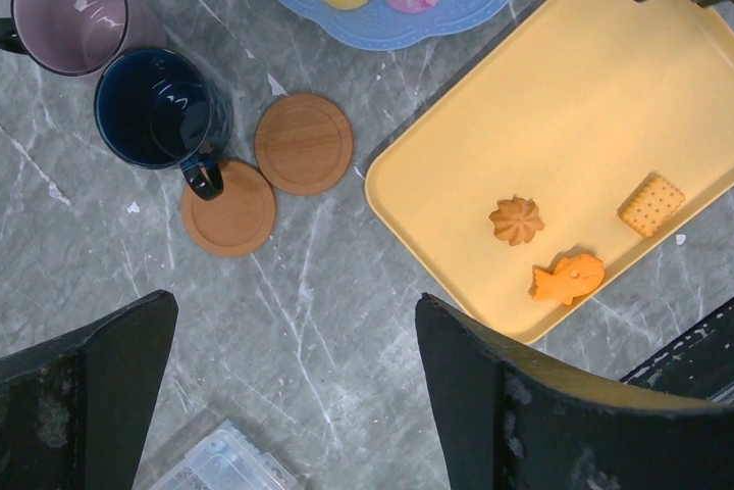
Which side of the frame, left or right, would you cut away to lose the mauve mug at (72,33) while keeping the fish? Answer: left
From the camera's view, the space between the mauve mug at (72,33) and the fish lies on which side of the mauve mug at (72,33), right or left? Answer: right
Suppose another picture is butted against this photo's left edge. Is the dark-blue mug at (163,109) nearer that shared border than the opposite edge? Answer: yes
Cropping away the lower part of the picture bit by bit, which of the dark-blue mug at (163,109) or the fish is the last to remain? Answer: the dark-blue mug
